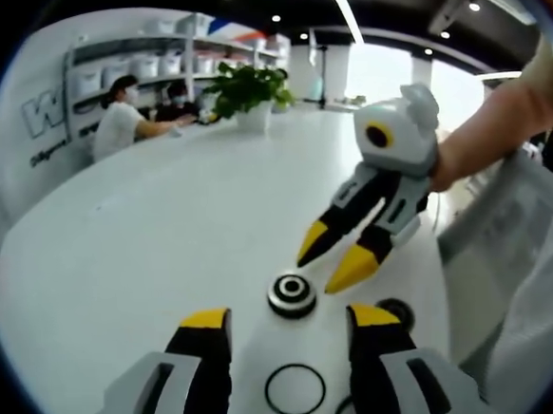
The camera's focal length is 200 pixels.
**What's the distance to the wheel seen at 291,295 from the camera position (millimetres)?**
151 millimetres or so.

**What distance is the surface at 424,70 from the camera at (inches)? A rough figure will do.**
I'd say 118 inches.

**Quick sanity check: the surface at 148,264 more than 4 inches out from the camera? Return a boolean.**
true

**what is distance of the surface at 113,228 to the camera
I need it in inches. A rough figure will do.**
About 10 inches from the camera.

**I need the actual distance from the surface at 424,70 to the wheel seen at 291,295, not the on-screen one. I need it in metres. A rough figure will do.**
Close to 5.60 metres.

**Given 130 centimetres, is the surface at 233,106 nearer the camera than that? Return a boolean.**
true

